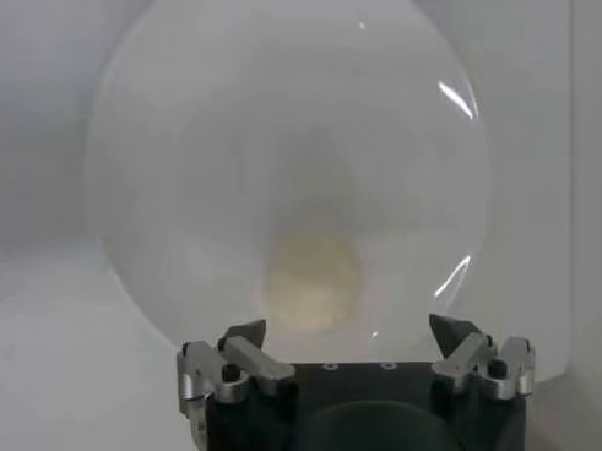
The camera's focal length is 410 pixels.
depth to point (202, 246) ... 295 mm.
true distance point (480, 156) to point (456, 218) ... 61 mm.
camera distance difference point (448, 124) vs point (41, 235) ... 62 mm.
point (7, 306) depth value ... 267 mm.
